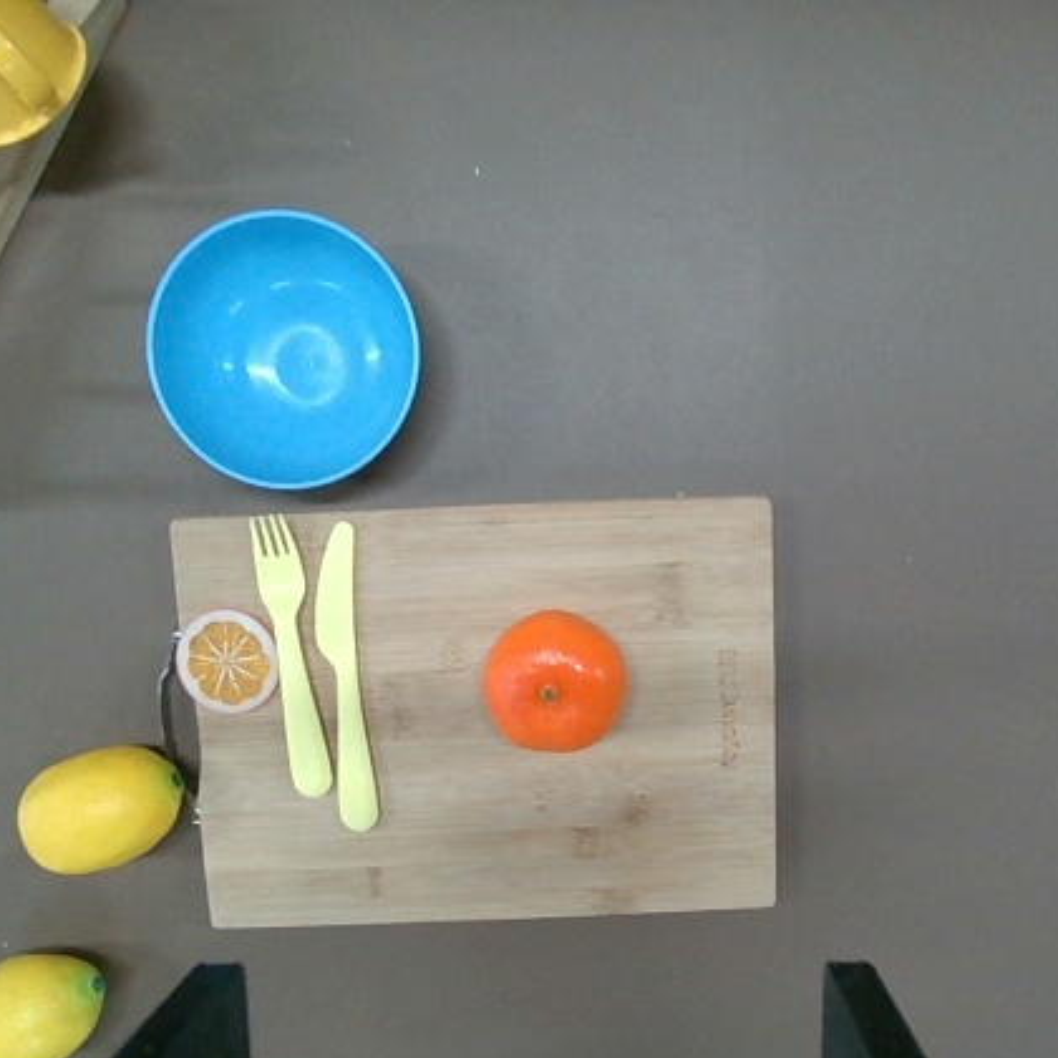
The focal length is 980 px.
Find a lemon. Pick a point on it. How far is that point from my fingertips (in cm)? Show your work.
Where the fingertips would meet: pixel (538, 984), depth ≈ 16.4 cm
Lemon: pixel (96, 807), depth ≈ 51.4 cm
Forward = object depth − fingertip depth = 51.4 − 16.4 = 35.0 cm
Right of the fingertips ≈ -25.6 cm
Down from the fingertips ≈ 3.9 cm
Total distance = √(forward² + right² + down²) = √(35.0² + (-25.6)² + 3.9²) = 43.5 cm
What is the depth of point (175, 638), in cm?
53.7
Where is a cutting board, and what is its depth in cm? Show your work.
Pixel: (651, 819)
Edges: (197, 722), (773, 702)
Size in pixels = √((773 − 197)² + (722 − 702)²) = 576 px
Actual size ≈ 32.3 cm
Distance = focal length × actual size ÷ size in pixels = 980 × 32.3 ÷ 576 = 55.0 cm
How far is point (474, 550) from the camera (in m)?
0.535
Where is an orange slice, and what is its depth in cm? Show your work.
Pixel: (225, 648)
Edges: (226, 610), (226, 711)
Size in pixels = 711 − 610 = 101 px
Actual size ≈ 5.6 cm
Distance = focal length × actual size ÷ size in pixels = 980 × 5.6 ÷ 101 = 54.3 cm
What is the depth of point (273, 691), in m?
0.541
